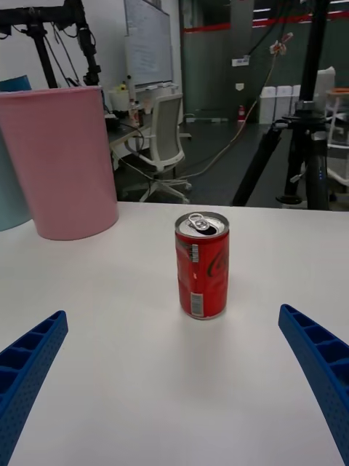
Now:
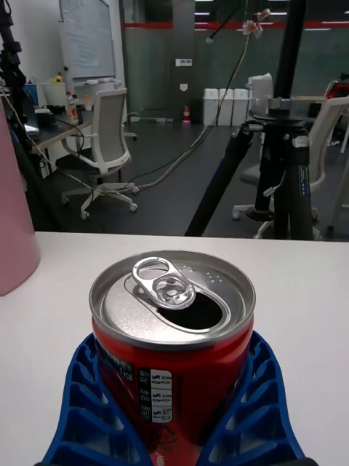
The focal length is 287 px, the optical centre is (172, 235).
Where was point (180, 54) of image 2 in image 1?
[237, 54]
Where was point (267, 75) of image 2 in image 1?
[330, 68]
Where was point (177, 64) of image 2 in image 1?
[234, 64]
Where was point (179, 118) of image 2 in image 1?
[234, 117]
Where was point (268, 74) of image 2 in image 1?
[331, 68]
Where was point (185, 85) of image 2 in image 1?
[241, 84]
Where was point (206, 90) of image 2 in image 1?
[264, 89]
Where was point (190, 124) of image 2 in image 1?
[245, 124]
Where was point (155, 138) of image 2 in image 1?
[209, 138]
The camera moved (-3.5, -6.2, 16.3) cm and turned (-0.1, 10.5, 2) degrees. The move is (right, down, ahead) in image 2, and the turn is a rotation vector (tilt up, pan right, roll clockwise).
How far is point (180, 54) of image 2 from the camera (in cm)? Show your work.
Same point in image 1: (237, 54)
Lens distortion: small
Without the rotation = (237, 54) rotated by (0.1, -10.5, -2) degrees = (177, 56)
Parallax in x = 177 − 180 = -3 px, too small to triangulate
Depth ≈ 598.2 cm
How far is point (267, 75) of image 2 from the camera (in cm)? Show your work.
Same point in image 1: (330, 68)
Lens distortion: too large to triangulate
Depth ≈ 582.6 cm
